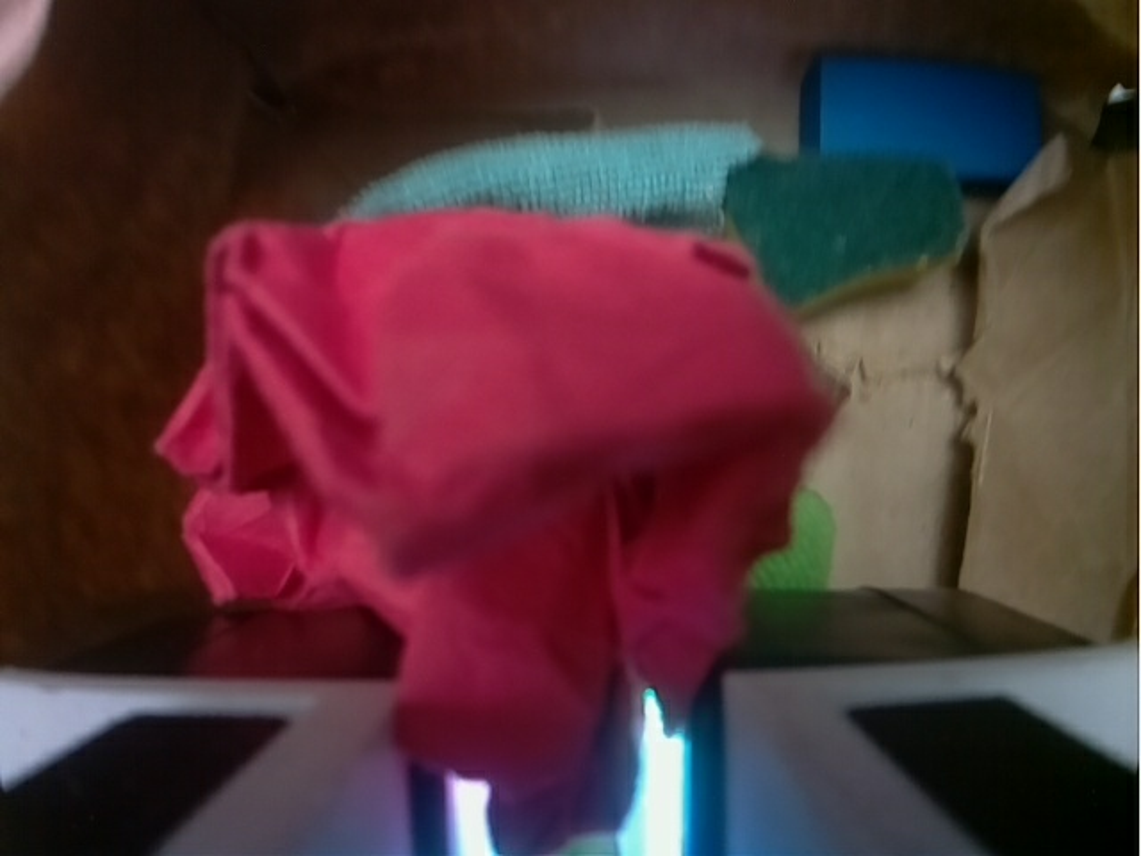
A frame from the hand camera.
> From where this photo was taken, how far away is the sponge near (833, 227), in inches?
Estimated at 5.5 in.
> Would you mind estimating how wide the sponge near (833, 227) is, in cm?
Around 3.5 cm across.
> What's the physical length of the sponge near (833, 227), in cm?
Somewhere around 5.9 cm.
